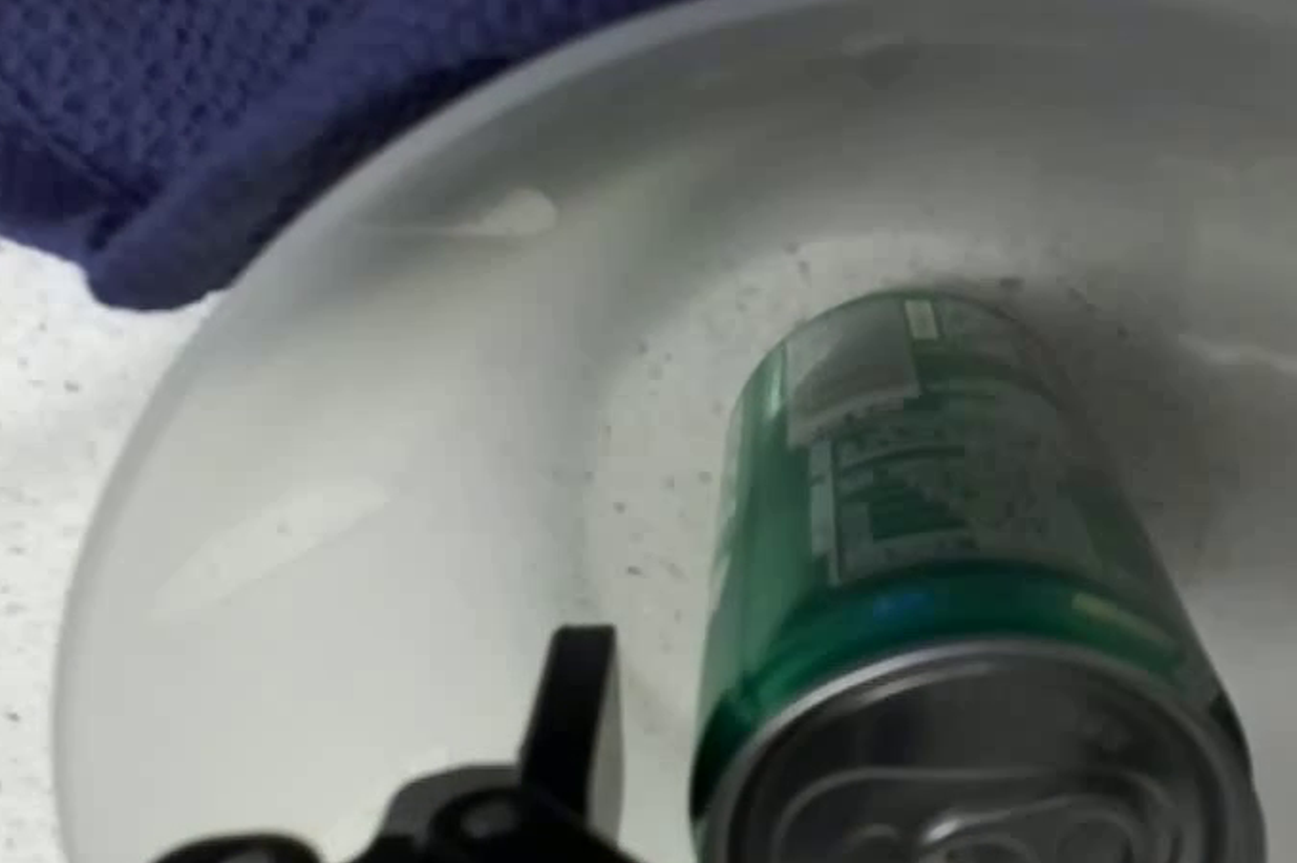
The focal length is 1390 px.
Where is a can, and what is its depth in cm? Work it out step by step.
Pixel: (959, 608)
Opposite edges: (705, 646), (1190, 624)
Span in pixels = √((1190 - 705)² + (646 - 624)²) = 485 px
True span ≈ 5.0 cm
Distance from the camera = focal length · true span / span in pixels = 1390 · 5.0 / 485 = 14.3 cm
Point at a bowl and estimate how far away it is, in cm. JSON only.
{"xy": [337, 516], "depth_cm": 20.4}
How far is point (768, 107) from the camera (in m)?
0.196
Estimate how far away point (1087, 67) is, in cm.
20.0
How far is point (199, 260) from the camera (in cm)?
16.4
